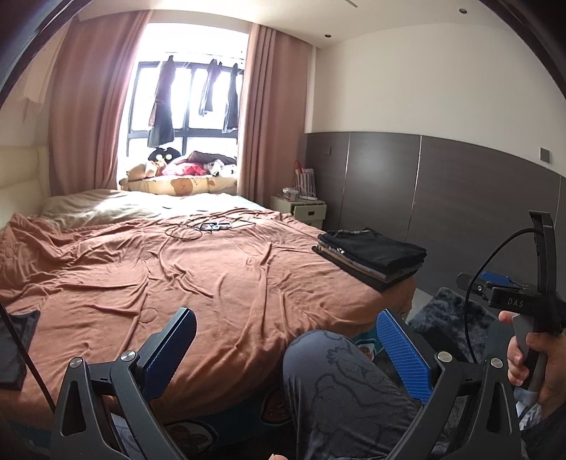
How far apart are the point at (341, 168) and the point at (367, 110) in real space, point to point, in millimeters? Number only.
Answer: 625
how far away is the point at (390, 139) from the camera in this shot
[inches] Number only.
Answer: 57.9
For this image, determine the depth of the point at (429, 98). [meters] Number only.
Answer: 1.091
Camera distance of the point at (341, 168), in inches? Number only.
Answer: 76.2
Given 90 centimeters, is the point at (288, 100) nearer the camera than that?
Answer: nope
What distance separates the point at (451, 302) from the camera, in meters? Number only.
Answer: 1.171
